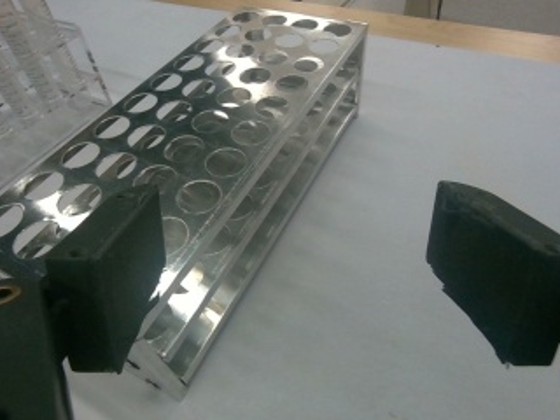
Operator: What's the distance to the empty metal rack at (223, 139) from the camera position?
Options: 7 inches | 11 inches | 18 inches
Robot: 7 inches
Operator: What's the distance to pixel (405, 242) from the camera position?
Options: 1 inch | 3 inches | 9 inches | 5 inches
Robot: 9 inches
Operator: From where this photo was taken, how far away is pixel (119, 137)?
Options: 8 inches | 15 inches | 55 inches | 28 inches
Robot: 8 inches
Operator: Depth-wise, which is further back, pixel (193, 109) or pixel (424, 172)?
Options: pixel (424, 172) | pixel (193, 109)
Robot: pixel (424, 172)
